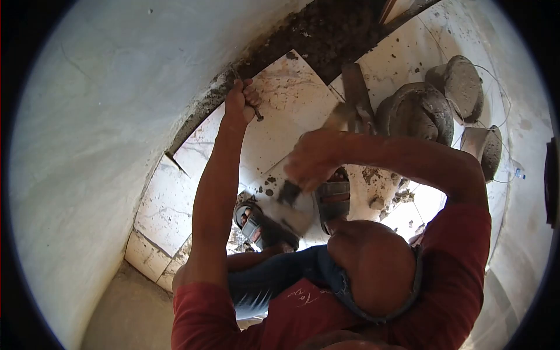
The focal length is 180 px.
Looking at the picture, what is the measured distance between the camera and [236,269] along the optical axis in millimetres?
327

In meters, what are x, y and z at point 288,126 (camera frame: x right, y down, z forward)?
(0.008, -0.153, 0.472)

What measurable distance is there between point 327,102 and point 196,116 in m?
0.389

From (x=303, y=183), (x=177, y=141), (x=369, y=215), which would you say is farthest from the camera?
(x=369, y=215)

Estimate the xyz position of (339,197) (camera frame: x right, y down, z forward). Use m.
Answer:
(0.159, 0.043, 0.504)

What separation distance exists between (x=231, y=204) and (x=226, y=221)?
0.115 ft

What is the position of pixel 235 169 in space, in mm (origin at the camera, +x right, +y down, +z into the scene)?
(-98, -27, 346)

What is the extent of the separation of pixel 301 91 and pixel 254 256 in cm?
44.1

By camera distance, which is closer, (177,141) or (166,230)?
(177,141)

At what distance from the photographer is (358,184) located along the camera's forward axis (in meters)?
0.560

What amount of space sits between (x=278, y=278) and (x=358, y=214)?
0.390m

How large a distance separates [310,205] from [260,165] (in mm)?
213

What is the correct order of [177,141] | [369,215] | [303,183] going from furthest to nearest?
[369,215] > [177,141] > [303,183]

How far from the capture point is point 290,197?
0.340 metres

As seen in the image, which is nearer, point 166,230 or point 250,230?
point 250,230

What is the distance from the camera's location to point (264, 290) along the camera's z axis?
13.18 inches

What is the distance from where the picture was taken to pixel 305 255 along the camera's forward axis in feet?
1.505

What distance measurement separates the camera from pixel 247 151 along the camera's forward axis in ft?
1.657

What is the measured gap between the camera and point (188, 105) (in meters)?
0.376

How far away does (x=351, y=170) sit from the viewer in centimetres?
53.7

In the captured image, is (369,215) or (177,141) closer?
(177,141)

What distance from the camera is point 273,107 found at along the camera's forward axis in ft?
1.491

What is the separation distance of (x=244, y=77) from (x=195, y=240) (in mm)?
428
